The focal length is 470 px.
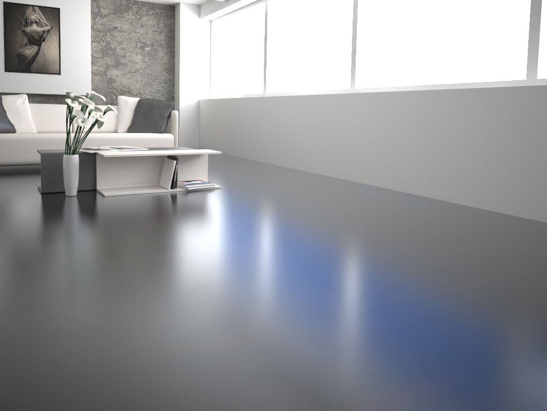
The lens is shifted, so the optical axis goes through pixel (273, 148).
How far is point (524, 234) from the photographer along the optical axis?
2686 mm

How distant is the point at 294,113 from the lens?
18.4 feet

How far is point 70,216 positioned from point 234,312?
1.74 m

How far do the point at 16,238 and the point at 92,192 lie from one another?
1.35 meters

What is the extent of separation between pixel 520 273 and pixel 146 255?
163 cm

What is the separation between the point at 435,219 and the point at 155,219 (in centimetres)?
176

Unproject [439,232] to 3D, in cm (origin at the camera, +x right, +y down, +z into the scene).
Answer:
(94, 47, 268)

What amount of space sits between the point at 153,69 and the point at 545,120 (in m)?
6.55

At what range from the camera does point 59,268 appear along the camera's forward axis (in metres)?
1.93

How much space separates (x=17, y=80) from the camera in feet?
22.7

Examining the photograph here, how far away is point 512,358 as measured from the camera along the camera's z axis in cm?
129

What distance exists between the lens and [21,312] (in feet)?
4.97

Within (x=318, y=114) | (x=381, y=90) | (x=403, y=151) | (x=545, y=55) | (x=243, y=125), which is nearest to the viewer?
(x=545, y=55)

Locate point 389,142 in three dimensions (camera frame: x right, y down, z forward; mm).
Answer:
(1036, -61, 4214)

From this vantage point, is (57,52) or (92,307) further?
(57,52)

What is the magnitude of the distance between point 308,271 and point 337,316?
1.44 ft

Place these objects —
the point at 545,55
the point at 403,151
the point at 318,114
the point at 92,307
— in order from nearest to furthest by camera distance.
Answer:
the point at 92,307 → the point at 545,55 → the point at 403,151 → the point at 318,114

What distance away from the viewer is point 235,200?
11.5 ft

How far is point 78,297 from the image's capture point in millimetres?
1644

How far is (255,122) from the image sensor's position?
6477mm

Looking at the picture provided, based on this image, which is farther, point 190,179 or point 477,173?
point 190,179

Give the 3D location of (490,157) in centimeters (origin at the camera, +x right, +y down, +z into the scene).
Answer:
(154, 6, 334)

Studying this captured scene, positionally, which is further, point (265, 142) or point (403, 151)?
point (265, 142)
